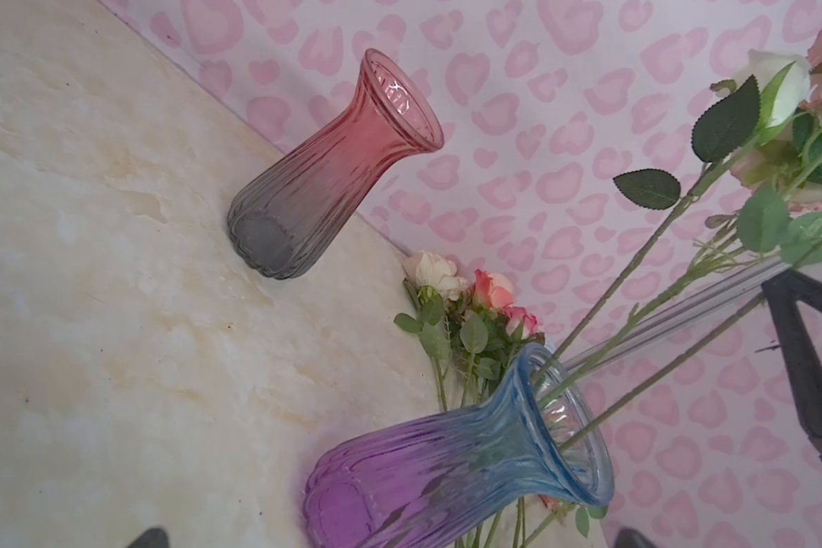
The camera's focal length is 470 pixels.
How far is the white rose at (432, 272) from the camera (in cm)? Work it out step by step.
Physical span ≈ 10.2 cm
Edge pixels: (405, 260), (466, 287)
Apparent span = √((466 - 405)² + (287 - 260)²) = 67 px
Depth = focal length · physical span / apparent span = 470 · 10.2 / 67 = 71.6 cm
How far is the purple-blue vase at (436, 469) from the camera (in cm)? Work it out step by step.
Physical span ≈ 22.7 cm
Edge pixels: (304, 515), (590, 416)
Apparent span = √((590 - 304)² + (515 - 416)²) = 303 px
Depth = focal length · physical span / apparent span = 470 · 22.7 / 303 = 35.2 cm
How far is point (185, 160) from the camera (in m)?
0.485
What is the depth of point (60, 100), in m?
0.405
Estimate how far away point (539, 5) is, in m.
0.564
